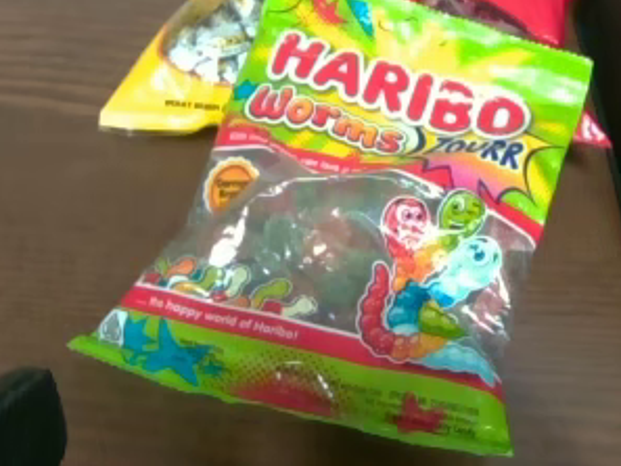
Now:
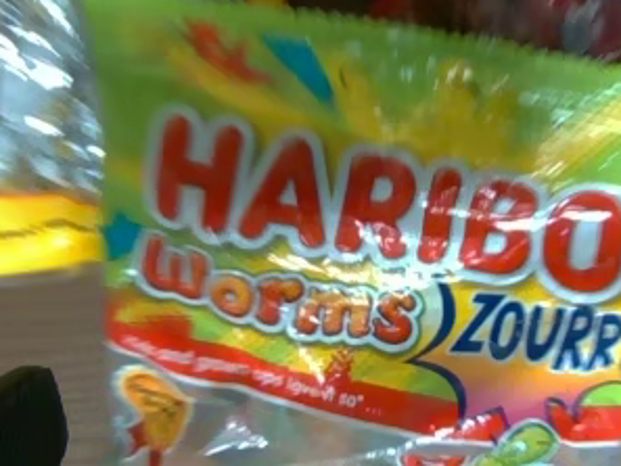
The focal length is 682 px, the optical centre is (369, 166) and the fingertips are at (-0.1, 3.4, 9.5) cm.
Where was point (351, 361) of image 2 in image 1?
[361, 155]
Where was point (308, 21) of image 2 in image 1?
[367, 0]
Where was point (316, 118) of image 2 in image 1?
[363, 44]
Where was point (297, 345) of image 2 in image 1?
[332, 140]
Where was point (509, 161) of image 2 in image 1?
[458, 74]
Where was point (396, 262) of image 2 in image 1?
[394, 114]
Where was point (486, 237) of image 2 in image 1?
[445, 108]
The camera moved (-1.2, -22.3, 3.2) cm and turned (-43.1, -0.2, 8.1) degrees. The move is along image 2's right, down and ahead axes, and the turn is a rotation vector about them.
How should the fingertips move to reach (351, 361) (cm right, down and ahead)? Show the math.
In image 1: (361, 155)
Lens distortion: small
Without the rotation = (361, 155) rotated by (43.1, 0.2, -8.1) degrees = (311, -489)
Parallax in y = -489 − 361 = -850 px
Pixels from centre = -489 − 166 = -655 px
Depth = (focal length × move down − pixels from centre × move ahead) ÷ parallax = (682 × (-22.3) − (-655) × 3.2) ÷ (-850) = (-15208.6 − (-2096)) ÷ (-850) = -13112.6 ÷ (-850) = 15.4 cm
Right of the camera = (x − centre x) × depth ÷ focal length = (351 − 369) × 15.4 ÷ 682 = -0.4 cm
Down from the camera = (y − centre y) × depth ÷ focal length = (361 − 166) × 15.4 ÷ 682 = 4.4 cm
From the fingertips = (right, down, depth) − fingertips = (-0.4, 4.4, 15.4) − (-0.1, 3.4, 9.5) = (-0.3, 1.0, 5.9) cm
Between the fingers? no
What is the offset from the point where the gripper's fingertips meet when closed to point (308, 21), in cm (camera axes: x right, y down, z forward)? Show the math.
In image 1: (367, 0)
Lens distortion: small
Without the rotation = (367, 0) rotated by (43.1, 0.2, -8.1) degrees = (270, -867)
Parallax in y = -867 − 21 = -888 px
Pixels from centre = -867 − 166 = -1033 px
Depth = (focal length × move down − pixels from centre × move ahead) ÷ parallax = (682 × (-22.3) − (-1033) × 3.2) ÷ (-888) = (-15208.6 − (-3305.6)) ÷ (-888) = -11903 ÷ (-888) = 13.4 cm
Right of the camera = (x − centre x) × depth ÷ focal length = (308 − 369) × 13.4 ÷ 682 = -1.2 cm
Down from the camera = (y − centre y) × depth ÷ focal length = (21 − 166) × 13.4 ÷ 682 = -2.8 cm
From the fingertips = (right, down, depth) − fingertips = (-1.2, -2.8, 13.4) − (-0.1, 3.4, 9.5) = (-1.1, -6.2, 3.9) cm
Between the fingers? no
